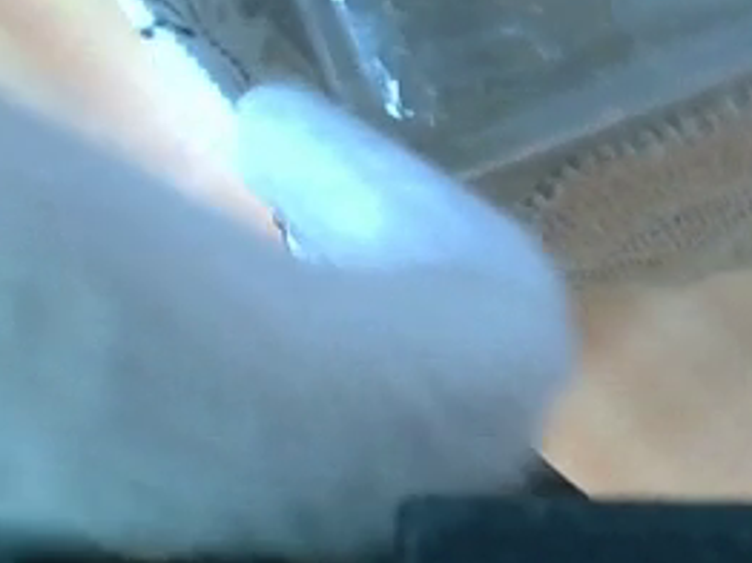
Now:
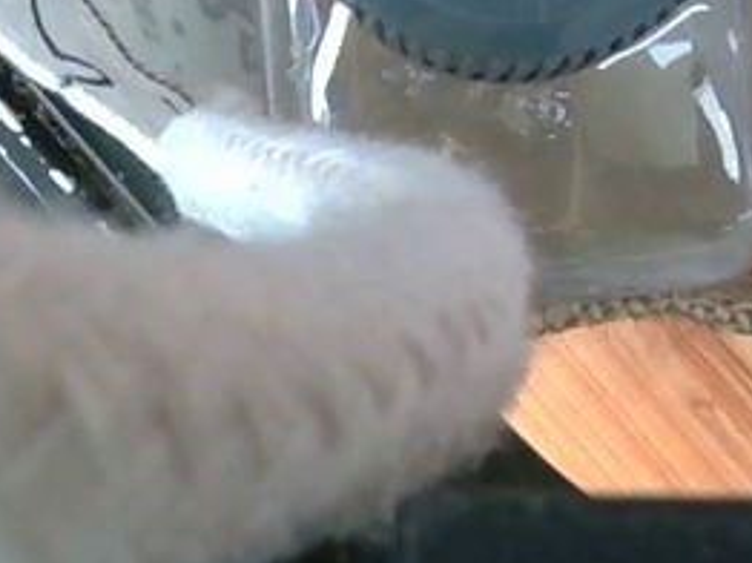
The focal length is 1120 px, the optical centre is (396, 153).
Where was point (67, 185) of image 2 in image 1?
out of view
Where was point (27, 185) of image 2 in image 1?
out of view
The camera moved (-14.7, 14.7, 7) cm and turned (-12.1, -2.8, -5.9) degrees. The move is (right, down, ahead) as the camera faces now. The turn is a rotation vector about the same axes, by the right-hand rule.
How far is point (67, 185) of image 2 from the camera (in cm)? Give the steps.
Same point in image 1: out of view, so can't triangulate
Depth by eye ≈ 30.0 cm
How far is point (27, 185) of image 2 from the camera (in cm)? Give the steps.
Same point in image 1: out of view, so can't triangulate
Depth by eye ≈ 30.2 cm
